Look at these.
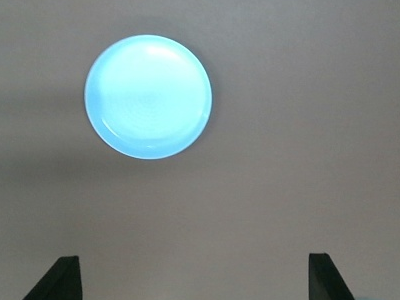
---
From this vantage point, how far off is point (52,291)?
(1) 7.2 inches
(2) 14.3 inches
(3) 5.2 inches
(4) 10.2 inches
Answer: (3) 5.2 inches
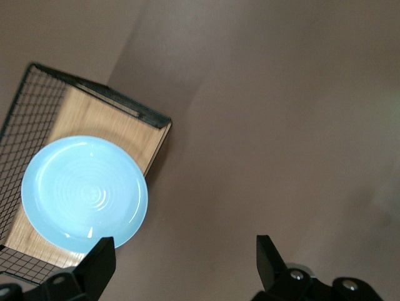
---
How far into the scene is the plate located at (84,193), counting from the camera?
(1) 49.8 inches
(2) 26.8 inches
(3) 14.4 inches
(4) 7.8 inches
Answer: (3) 14.4 inches
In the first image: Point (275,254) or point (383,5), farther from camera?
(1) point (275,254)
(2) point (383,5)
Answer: (1) point (275,254)
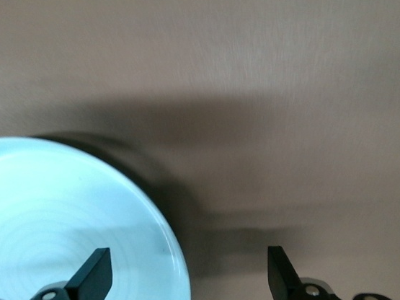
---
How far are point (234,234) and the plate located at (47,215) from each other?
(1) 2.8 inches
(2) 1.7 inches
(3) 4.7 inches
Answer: (3) 4.7 inches
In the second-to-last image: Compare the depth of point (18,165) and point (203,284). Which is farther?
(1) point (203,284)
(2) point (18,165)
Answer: (1) point (203,284)
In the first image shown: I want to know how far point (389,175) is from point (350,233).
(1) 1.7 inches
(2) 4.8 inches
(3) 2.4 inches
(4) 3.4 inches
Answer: (2) 4.8 inches
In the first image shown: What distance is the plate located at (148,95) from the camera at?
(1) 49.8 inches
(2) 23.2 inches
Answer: (2) 23.2 inches
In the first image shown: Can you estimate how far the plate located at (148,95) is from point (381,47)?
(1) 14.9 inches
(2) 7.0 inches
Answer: (1) 14.9 inches
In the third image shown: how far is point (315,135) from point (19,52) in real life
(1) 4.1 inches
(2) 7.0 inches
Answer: (2) 7.0 inches
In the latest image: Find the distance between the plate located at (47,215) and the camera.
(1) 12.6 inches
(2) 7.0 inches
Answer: (2) 7.0 inches
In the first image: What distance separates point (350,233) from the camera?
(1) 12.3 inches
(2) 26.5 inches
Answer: (2) 26.5 inches
